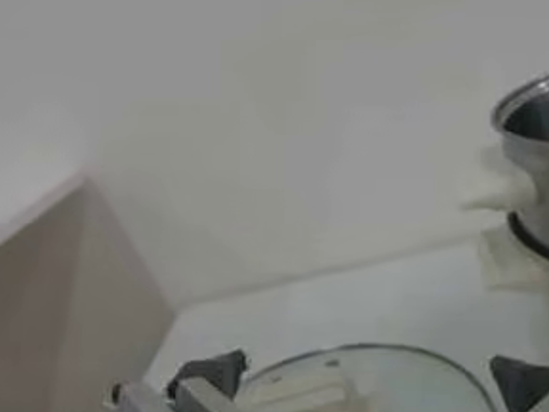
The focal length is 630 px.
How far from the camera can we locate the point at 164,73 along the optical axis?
75.3cm

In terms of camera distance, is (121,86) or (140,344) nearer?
(121,86)

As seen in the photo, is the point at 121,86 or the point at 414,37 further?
the point at 121,86

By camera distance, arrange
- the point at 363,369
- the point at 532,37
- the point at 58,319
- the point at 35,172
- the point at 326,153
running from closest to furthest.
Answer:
the point at 363,369
the point at 532,37
the point at 326,153
the point at 35,172
the point at 58,319

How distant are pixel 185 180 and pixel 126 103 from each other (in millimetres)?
113

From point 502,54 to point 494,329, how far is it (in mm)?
313

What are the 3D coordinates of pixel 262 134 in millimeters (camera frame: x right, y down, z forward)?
(-12, -85, 758)

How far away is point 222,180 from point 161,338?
0.791 feet

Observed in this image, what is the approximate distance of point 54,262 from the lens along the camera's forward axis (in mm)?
856

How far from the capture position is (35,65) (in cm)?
77.5

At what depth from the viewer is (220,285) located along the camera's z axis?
828 millimetres

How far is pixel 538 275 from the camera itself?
38.0 centimetres

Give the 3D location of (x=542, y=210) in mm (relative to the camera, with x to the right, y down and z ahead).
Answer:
(158, 3, 354)

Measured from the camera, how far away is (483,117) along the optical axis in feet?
2.330

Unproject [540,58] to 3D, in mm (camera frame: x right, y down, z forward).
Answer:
(300, -167, 678)

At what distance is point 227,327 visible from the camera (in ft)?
2.455

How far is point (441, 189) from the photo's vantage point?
745mm

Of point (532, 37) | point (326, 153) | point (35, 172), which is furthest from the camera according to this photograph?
point (35, 172)

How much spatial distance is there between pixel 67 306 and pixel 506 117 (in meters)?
0.655

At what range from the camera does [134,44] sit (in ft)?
2.453

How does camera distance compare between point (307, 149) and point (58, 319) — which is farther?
point (58, 319)

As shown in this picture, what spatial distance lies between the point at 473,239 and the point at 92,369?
21.57 inches

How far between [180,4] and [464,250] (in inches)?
17.04
